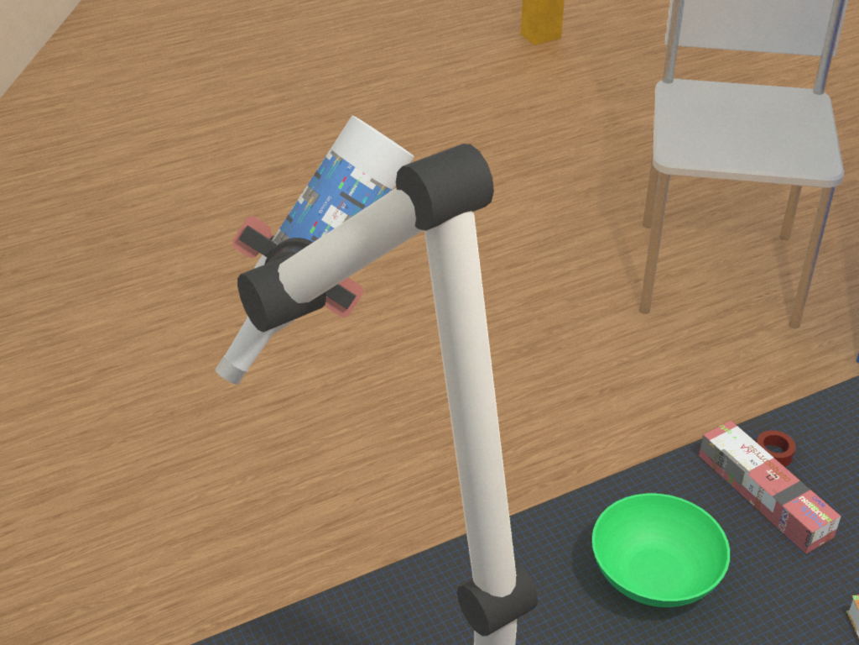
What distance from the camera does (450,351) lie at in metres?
1.012

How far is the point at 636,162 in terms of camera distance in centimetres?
371.7

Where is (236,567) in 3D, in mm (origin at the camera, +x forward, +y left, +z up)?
(2555, 403, -509)

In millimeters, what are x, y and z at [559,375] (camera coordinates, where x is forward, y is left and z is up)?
(2997, -317, -130)

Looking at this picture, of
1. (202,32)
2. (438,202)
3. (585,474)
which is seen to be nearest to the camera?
(438,202)

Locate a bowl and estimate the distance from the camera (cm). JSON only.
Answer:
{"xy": [660, 549], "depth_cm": 144.1}

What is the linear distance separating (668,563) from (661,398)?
1.539m

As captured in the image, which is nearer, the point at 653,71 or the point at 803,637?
the point at 803,637

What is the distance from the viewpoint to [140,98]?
401.2cm

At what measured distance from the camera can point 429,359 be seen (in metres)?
3.045

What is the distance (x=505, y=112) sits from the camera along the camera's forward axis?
393.9 centimetres

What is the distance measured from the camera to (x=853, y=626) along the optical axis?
136.3 centimetres

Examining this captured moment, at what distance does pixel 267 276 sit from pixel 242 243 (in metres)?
0.190

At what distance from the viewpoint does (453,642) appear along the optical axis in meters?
1.348

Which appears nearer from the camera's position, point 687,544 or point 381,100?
point 687,544

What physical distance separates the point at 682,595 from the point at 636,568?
0.203ft

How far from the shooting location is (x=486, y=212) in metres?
3.519

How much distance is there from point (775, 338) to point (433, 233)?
2.314 m
